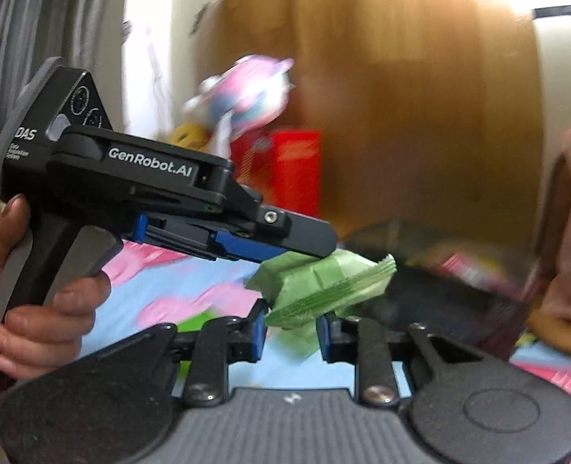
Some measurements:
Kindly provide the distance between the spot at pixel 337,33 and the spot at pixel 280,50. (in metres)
0.131
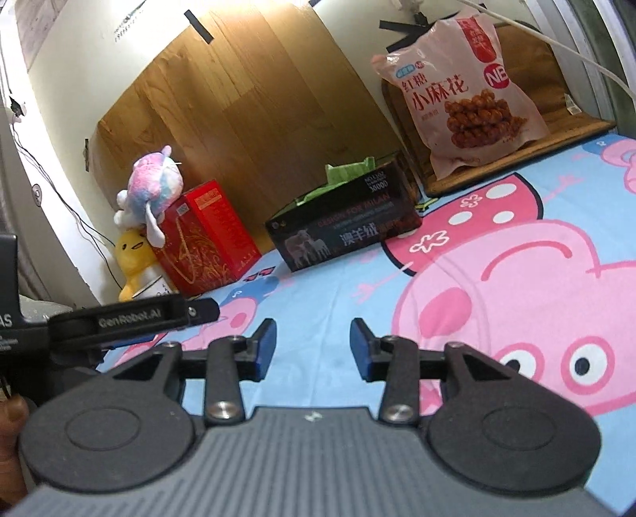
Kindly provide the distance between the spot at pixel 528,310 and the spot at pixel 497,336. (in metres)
0.028
